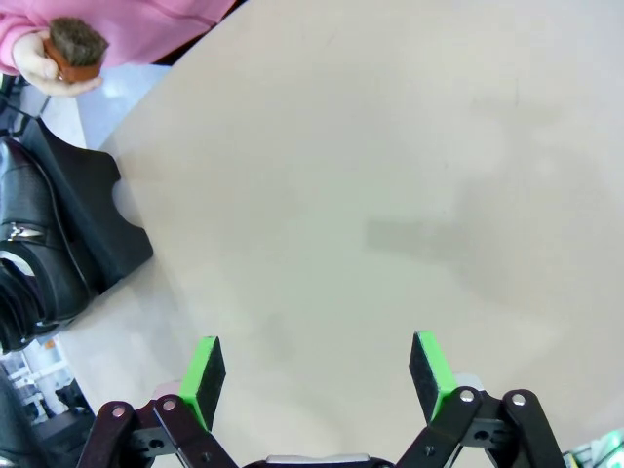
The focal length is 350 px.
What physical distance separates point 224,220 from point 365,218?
156mm

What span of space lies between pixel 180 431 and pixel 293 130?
295mm

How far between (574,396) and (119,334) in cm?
62.8

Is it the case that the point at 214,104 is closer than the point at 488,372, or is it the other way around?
the point at 488,372

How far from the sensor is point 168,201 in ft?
1.337

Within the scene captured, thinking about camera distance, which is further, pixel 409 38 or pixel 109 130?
pixel 109 130

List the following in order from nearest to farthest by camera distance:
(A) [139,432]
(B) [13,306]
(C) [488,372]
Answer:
(A) [139,432], (C) [488,372], (B) [13,306]

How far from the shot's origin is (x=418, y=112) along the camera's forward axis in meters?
0.279

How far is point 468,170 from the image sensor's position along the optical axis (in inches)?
10.69

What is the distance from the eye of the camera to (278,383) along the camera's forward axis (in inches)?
15.37

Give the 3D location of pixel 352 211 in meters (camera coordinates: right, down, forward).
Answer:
(0.037, -0.028, 0.319)

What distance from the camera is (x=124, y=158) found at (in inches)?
16.94

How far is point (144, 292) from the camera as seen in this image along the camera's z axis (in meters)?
0.456

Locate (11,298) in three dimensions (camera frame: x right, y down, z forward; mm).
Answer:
(-404, 76, 347)

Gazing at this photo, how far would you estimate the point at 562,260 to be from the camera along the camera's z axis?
250mm

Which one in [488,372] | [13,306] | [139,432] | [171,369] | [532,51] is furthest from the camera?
[171,369]

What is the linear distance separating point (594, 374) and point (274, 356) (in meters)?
0.345

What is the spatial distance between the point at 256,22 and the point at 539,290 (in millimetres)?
378

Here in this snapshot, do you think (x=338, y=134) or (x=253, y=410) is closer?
(x=338, y=134)

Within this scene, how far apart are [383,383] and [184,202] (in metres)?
0.299

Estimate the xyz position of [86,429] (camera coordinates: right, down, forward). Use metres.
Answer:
(-1.661, 1.377, 1.965)

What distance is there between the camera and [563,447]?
0.266 meters

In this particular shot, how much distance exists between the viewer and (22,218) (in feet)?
1.041
